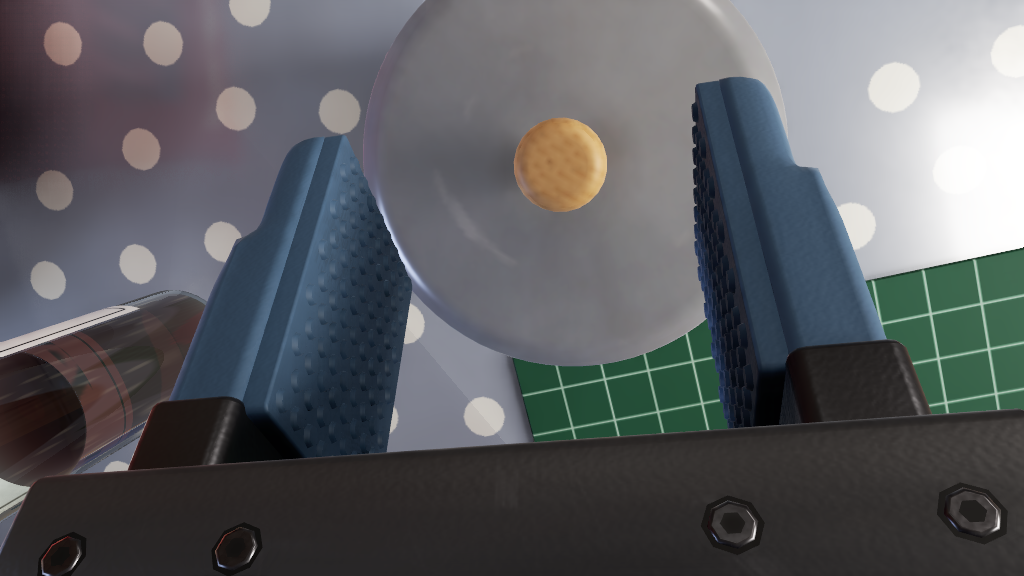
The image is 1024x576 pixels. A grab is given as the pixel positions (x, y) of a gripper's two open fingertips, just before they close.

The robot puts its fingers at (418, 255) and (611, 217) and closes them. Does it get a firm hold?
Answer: No

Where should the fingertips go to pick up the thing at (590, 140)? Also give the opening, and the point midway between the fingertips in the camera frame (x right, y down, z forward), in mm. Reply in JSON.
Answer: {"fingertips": [[541, 73], [588, 250]], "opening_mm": 44, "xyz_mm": [13, -30, 182]}

